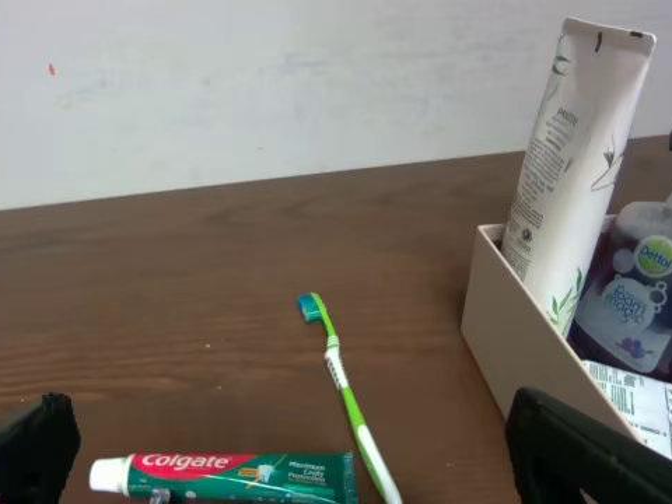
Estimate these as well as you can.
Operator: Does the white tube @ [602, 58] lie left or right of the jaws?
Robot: right
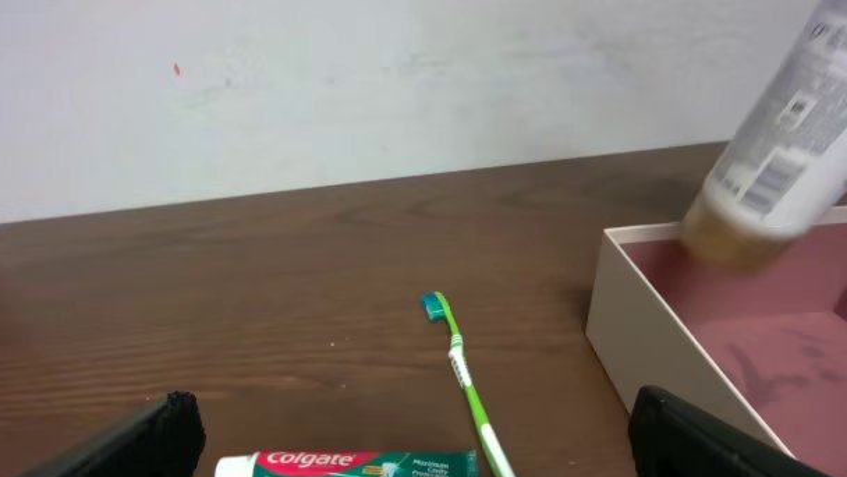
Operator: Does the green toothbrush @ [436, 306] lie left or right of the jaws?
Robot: right
